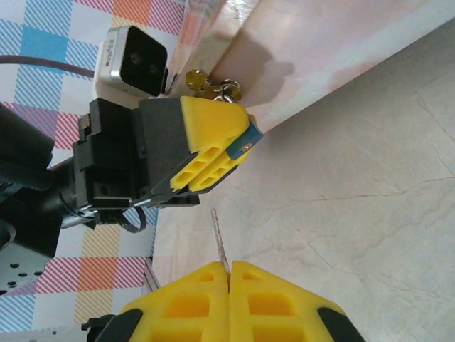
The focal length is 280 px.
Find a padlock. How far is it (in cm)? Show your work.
Location: (250, 135)
Opposite edges: (231, 159), (257, 126)
Size in the image = √((257 - 231)² + (159 - 126)²) = 42 px
True size ≈ 2.6 cm
Depth = focal length × true size / size in the image = 280 × 2.6 / 42 = 17.3 cm
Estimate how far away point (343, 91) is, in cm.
21.3
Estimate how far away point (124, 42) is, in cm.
18.8
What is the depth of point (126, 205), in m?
0.182
